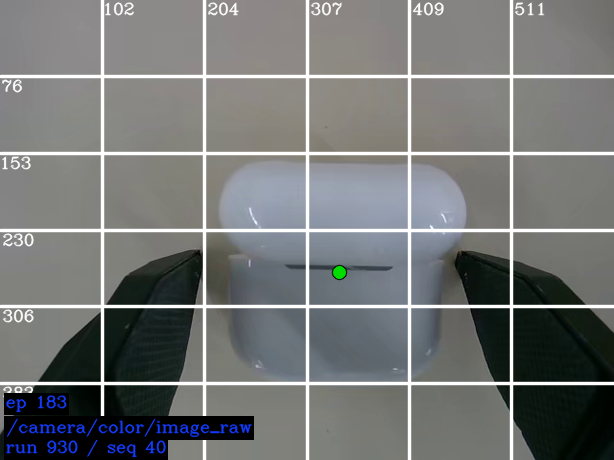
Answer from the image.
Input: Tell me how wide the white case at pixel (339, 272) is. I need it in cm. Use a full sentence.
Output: The true width of the white case at pixel (339, 272) is 5.0 cm.
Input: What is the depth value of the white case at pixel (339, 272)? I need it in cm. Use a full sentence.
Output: Along the camera's viewing axis, the white case at pixel (339, 272) is 8.8 cm out.
